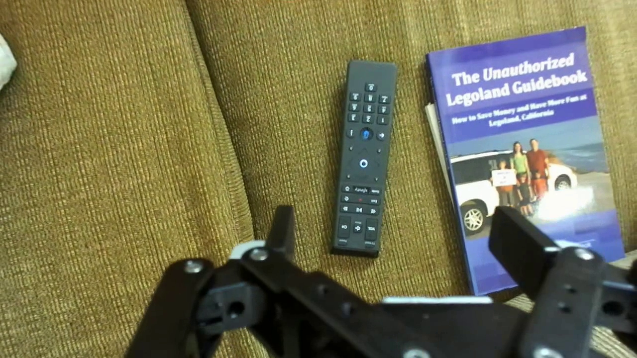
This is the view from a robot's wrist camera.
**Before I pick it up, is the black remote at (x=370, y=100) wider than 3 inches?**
No

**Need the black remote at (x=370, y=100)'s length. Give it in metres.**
0.179 metres

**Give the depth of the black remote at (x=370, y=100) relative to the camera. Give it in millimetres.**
331 millimetres

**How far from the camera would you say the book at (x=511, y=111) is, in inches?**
13.8 inches

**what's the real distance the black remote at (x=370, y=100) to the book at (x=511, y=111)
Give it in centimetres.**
14.0 centimetres

